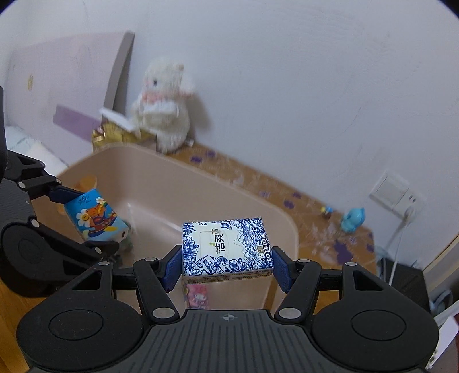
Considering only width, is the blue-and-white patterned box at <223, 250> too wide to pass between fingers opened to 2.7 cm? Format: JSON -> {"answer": true}
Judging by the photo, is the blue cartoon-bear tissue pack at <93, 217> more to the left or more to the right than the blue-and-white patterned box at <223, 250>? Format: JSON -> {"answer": "left"}
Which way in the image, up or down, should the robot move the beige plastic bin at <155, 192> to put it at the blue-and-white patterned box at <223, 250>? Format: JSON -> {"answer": "down"}
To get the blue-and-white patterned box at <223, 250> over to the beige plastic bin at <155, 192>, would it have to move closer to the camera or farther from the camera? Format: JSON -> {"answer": "farther"}
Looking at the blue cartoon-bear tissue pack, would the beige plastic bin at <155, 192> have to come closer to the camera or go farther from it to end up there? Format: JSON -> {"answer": "closer"}
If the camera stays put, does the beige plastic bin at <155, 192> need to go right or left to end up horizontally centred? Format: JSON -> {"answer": "right"}
